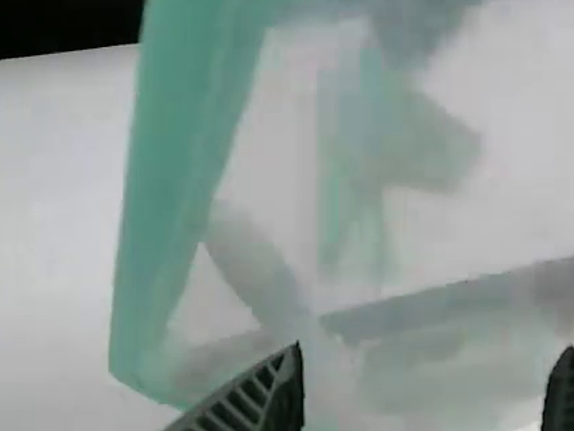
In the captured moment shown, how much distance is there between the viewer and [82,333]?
268 mm

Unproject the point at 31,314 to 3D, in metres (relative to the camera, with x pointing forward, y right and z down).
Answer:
(0.277, -0.111, 0.044)

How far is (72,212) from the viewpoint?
1.029ft

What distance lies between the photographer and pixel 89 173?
330 millimetres

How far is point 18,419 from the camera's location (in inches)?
9.65

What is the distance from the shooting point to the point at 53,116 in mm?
362

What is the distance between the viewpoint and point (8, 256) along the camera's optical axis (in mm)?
299

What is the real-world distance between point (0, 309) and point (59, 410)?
6.1 centimetres

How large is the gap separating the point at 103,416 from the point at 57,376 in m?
0.029

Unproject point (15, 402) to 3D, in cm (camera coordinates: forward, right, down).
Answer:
(25.0, -10.7, 7.4)

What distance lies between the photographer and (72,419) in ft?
0.797

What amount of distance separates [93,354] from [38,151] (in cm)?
13.5

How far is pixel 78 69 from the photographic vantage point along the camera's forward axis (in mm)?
387
